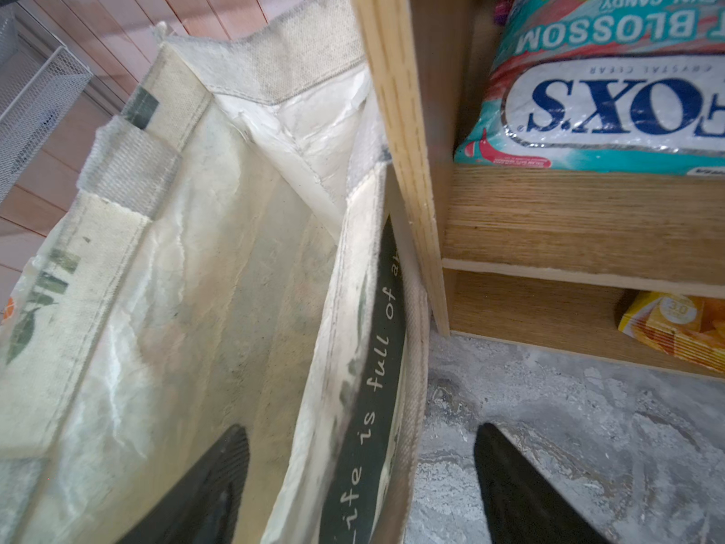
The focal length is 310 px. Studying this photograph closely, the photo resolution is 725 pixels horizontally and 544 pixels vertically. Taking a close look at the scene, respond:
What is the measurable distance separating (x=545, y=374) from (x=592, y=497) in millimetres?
84

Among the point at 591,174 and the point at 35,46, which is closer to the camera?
the point at 591,174

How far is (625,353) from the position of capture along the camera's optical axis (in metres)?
0.242

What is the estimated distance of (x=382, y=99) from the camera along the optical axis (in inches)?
2.99

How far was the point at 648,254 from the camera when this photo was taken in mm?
127

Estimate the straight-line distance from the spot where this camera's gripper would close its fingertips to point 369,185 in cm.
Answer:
8.1

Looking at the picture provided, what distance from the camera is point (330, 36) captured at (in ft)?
0.470

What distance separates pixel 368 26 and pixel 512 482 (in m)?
0.101

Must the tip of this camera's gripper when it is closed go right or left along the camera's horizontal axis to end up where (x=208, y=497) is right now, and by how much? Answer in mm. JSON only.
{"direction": "left", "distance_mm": 33}

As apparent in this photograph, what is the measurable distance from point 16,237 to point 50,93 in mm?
245

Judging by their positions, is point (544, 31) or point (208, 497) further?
point (544, 31)

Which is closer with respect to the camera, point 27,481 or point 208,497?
point 208,497

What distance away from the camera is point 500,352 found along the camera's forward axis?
0.934 ft

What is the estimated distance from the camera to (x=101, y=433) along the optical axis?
0.461 ft

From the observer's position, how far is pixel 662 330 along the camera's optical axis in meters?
0.229

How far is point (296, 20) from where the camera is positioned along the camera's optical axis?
0.141 metres

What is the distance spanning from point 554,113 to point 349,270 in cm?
11.0

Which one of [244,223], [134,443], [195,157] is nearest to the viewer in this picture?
[134,443]

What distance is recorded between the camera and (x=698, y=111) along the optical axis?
112 millimetres

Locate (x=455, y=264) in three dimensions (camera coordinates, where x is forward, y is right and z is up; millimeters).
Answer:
(153, 46, 4)

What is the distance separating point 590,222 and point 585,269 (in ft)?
0.072

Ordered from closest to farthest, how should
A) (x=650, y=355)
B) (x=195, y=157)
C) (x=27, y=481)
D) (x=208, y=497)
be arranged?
(x=208, y=497) → (x=27, y=481) → (x=195, y=157) → (x=650, y=355)

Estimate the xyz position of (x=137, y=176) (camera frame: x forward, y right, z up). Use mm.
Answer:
(155, -116, 46)

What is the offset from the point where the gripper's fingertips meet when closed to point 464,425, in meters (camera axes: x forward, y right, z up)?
(0.176, 0.092, -0.078)

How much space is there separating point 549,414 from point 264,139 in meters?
0.297

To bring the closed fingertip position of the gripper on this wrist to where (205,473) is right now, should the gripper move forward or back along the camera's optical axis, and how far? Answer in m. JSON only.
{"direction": "back", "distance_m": 0.023}

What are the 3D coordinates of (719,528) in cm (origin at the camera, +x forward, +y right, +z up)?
(21.0, 24.0, -16.0)
